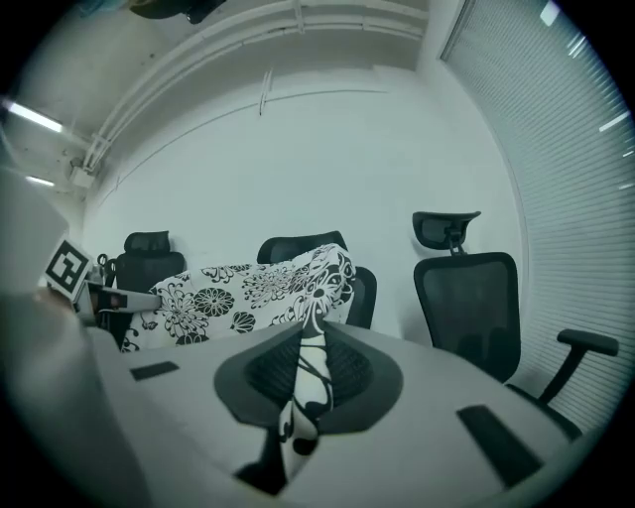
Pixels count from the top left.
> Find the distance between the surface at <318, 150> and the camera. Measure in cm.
Along the camera's viewing axis, the surface at <318, 150> is 30.7 centimetres out.
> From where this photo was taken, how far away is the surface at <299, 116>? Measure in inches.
The distance from the camera to the surface at <299, 116> is 12.6 inches.
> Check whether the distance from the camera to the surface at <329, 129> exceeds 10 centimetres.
yes
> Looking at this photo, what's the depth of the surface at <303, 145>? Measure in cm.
The surface at <303, 145> lies at roughly 31.4 centimetres from the camera.
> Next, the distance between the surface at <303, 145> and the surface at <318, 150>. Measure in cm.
The actual distance between the surface at <303, 145> and the surface at <318, 150> is close to 4.4 centimetres.
